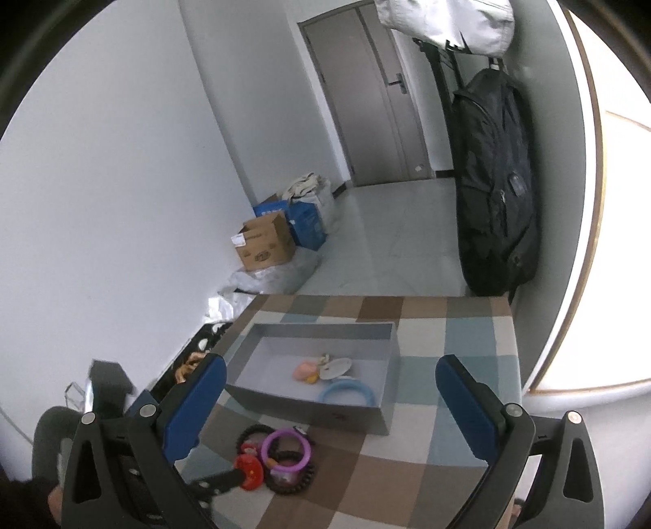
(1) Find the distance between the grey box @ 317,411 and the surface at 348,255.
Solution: 122.1 cm.
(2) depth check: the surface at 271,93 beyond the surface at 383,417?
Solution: Yes.
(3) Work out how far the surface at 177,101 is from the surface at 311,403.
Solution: 142.1 cm.
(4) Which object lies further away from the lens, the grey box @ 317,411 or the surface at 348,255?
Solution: The surface at 348,255.
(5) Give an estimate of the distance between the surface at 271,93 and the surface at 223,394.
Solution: 197.4 cm.
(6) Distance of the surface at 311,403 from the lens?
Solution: 19.6 cm.
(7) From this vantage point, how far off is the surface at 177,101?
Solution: 83.1 cm.
